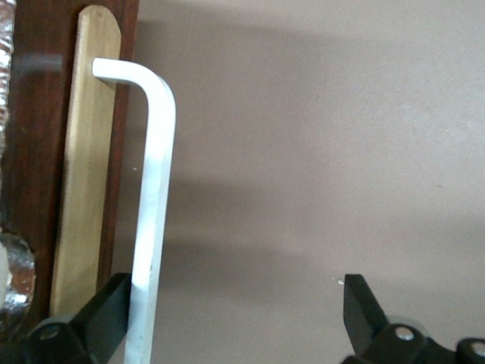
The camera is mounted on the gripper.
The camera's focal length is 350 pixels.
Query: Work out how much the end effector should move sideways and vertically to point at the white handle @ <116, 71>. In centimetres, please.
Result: left by 4.6cm and up by 9.9cm
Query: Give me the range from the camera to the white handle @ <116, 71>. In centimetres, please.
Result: 13.7cm
